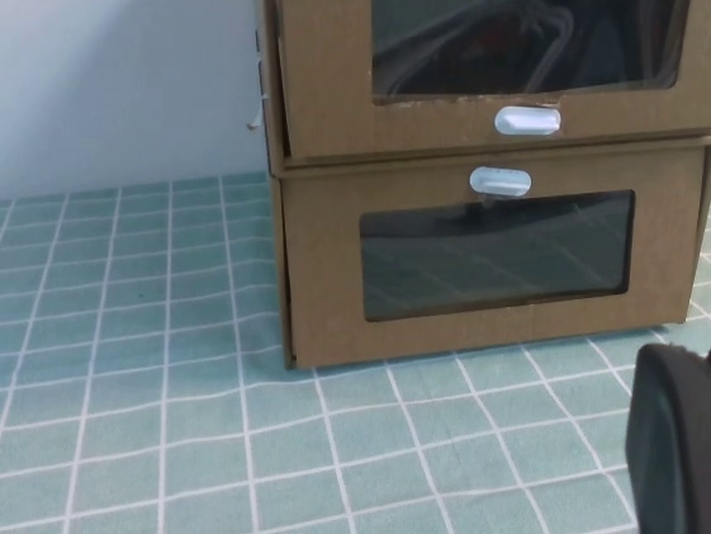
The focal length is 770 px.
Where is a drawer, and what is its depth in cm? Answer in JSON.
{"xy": [454, 254], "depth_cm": 47.3}
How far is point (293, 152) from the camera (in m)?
0.414
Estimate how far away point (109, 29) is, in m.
0.676
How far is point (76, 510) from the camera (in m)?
0.396
